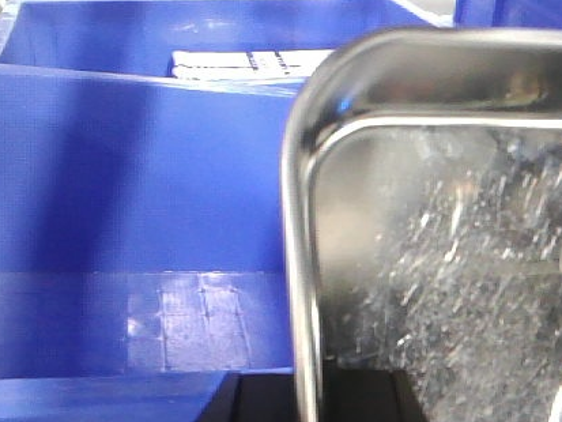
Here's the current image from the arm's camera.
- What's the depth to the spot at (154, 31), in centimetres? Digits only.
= 85.0
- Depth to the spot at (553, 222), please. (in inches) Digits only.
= 7.2
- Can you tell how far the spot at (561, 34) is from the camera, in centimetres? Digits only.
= 16.6
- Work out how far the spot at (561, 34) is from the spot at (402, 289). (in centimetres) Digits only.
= 7.5
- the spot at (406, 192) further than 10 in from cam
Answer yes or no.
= no
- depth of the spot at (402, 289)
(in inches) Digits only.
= 6.9
